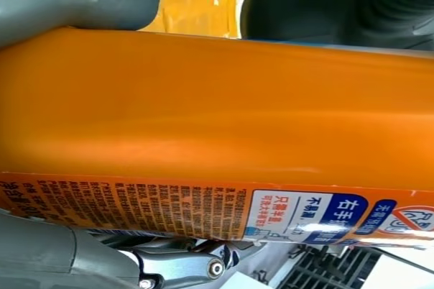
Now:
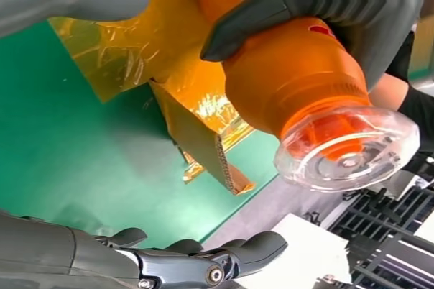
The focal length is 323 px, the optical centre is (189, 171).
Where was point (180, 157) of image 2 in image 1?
hidden
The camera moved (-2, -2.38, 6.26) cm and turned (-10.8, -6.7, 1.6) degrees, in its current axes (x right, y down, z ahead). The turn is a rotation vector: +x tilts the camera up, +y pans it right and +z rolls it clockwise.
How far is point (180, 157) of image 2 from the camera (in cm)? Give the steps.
In image 1: hidden, so can't triangulate
Depth by eye ~ 34.9 cm
